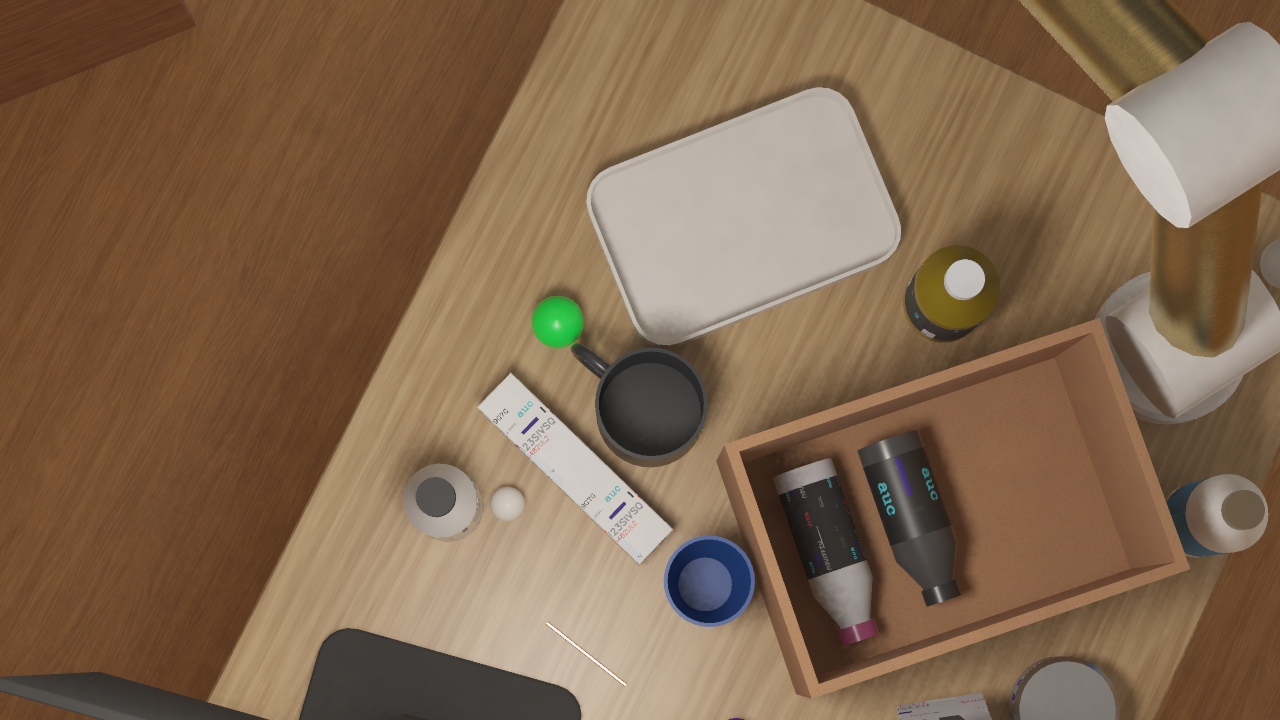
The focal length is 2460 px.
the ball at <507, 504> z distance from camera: 2.0 m
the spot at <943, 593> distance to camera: 2.0 m
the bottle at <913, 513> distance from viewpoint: 2.0 m
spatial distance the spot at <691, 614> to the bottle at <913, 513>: 0.2 m
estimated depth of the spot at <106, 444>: 2.7 m
